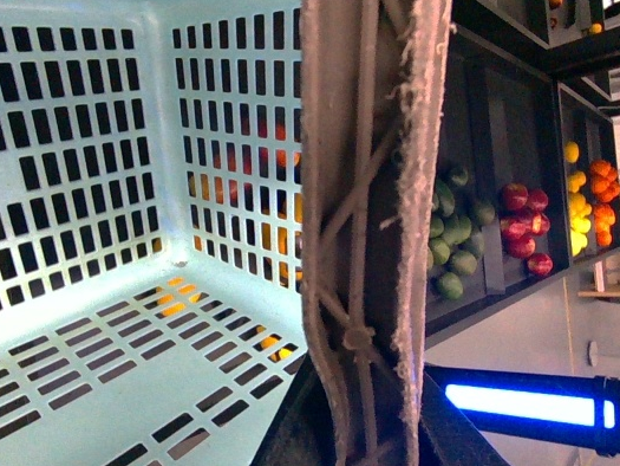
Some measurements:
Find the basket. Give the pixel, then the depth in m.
[50, 146], 0.297 meters
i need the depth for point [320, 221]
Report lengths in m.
0.071 meters
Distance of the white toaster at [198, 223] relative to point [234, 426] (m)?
The camera can't see the white toaster from here.
